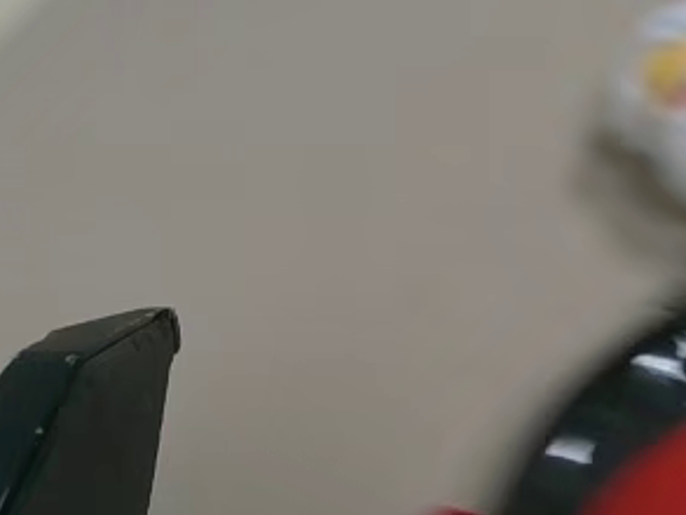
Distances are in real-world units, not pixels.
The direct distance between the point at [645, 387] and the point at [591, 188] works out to 8.9 cm.
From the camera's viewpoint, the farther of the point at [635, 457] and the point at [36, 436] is the point at [635, 457].
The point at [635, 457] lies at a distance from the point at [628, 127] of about 11.4 cm.
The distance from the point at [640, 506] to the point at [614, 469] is 1.0 cm.
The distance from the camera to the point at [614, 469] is 19.3 cm.
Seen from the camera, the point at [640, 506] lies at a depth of 18.5 cm.
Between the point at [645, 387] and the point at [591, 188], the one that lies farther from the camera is the point at [591, 188].
